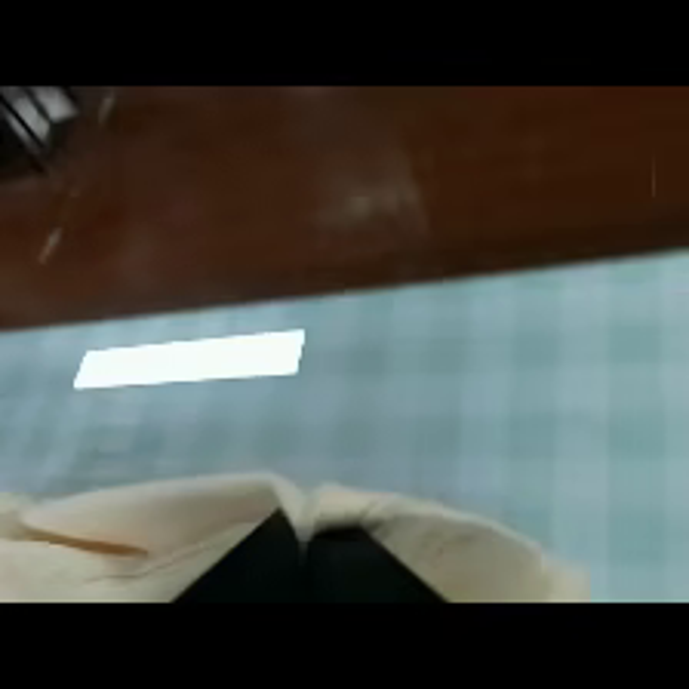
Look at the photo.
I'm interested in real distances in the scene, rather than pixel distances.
1. Distance between point [401, 392] and point [669, 521] please
~22.8 cm
2. For this image, determine the depth of point [336, 413].
~63.7 cm
3. At what distance from the camera does point [613, 416] appear?
~53.5 cm
4. How far off is point [426, 346] from whoever took this picture?
~63.0 cm
5. Which of the two, point [429, 315] or point [669, 521], is further from the camera?
point [429, 315]
6. Which is farther from the spot the photo was taken from, point [659, 395] or point [401, 392]?
point [401, 392]
7. Please compute the straight-line distance between point [613, 416] and point [659, 395].
~3.6 cm
